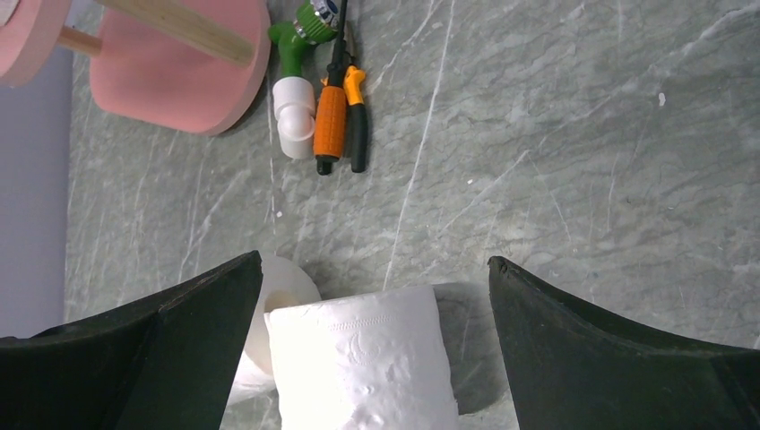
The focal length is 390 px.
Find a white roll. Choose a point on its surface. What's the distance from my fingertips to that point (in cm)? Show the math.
Where the fingertips would meet: at (371, 262), depth: about 14.9 cm
White roll: at (359, 360), depth: about 21.6 cm
Ahead = object depth - fingertip depth = 21.6 - 14.9 = 6.7 cm
Right of the fingertips: about -0.9 cm
Down from the fingertips: about 6.3 cm
Total distance = sqrt(ahead^2 + right^2 + down^2) = sqrt(6.7^2 + (-0.9)^2 + 6.3^2) = 9.2 cm
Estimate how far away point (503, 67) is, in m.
0.290
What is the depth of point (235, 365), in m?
0.126
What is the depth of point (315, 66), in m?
0.388
